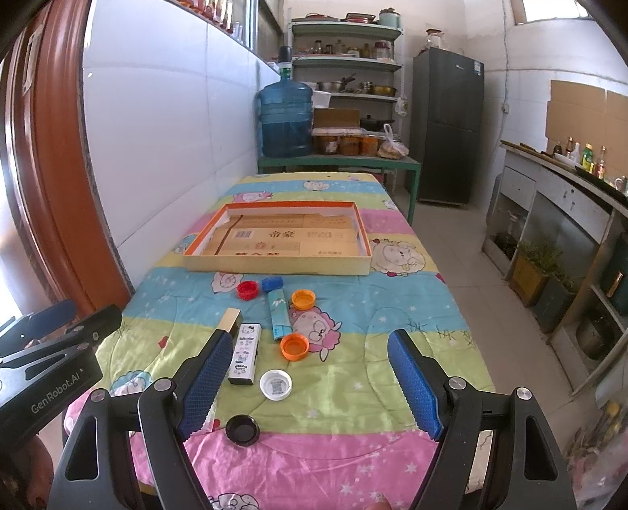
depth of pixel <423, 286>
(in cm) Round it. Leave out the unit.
35
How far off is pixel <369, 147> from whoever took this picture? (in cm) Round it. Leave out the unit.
118
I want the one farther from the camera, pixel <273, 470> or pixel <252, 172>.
pixel <252, 172>
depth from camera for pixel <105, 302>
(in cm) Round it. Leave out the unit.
28
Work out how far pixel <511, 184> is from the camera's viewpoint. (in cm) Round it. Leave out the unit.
107
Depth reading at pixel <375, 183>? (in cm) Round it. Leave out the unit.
80
